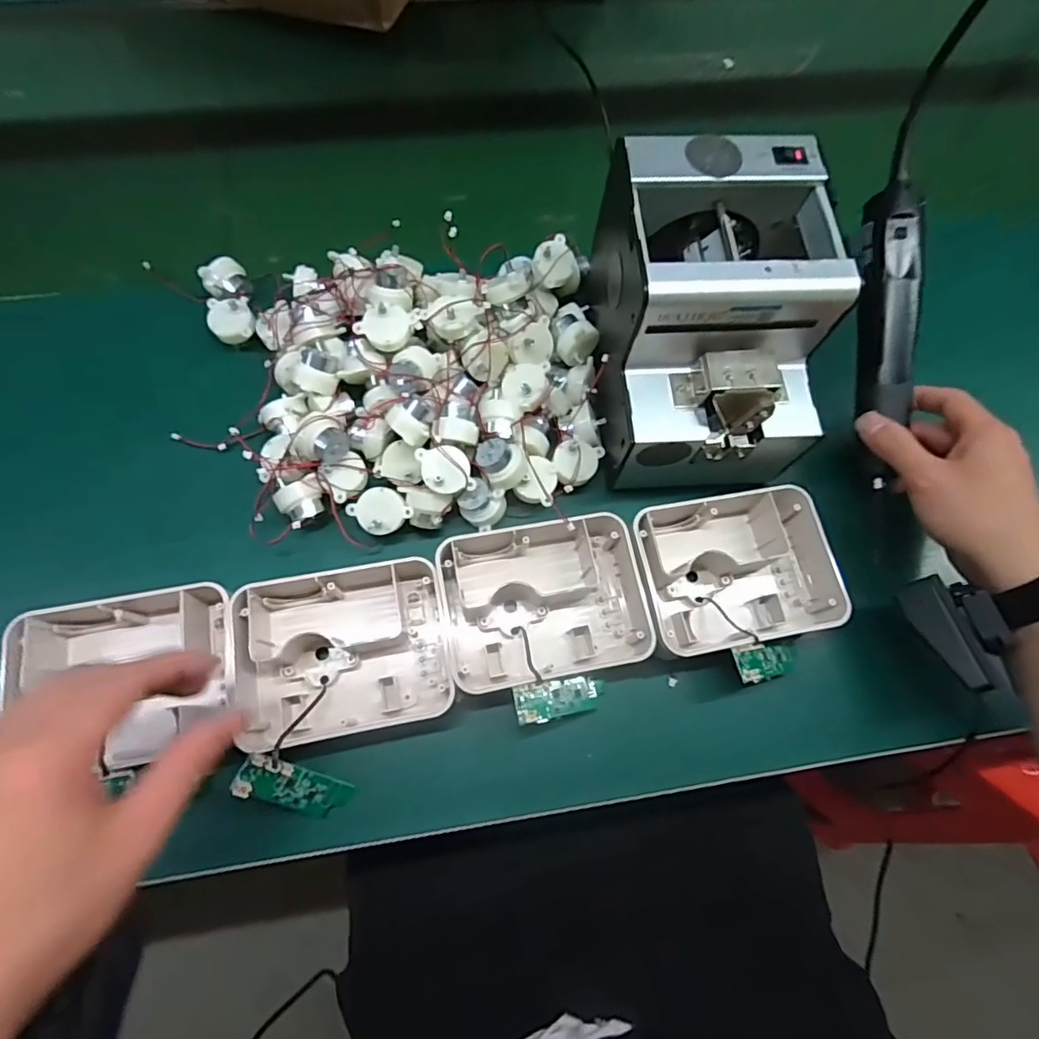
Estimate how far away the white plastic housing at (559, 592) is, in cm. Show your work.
Opposite edges: (444, 615), (640, 578)
True size ≈ 13.2 cm
Size in pixels = √((640 - 444)² + (615 - 578)²) = 199 px
Focal length ≈ 570 px
Distance from the camera = focal length × true size / size in pixels = 570 × 13.2 / 199 = 37.8 cm
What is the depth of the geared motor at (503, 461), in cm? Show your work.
Opposite edges: (500, 438), (500, 489)
True size ≈ 3.5 cm
Size in pixels = 489 - 438 = 51 px
Distance from the camera = focal length × true size / size in pixels = 570 × 3.5 / 51 = 39.1 cm
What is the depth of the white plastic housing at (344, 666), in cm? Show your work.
Opposite edges: (234, 674), (448, 638)
True size ≈ 13.7 cm
Size in pixels = √((448 - 234)² + (674 - 638)²) = 217 px
Distance from the camera = focal length × true size / size in pixels = 570 × 13.7 / 217 = 36.0 cm
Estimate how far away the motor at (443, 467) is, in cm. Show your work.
Opposite edges: (420, 470), (471, 470)
True size ≈ 3.4 cm
Size in pixels = 471 - 420 = 51 px
Distance from the camera = focal length × true size / size in pixels = 570 × 3.4 / 51 = 38.0 cm
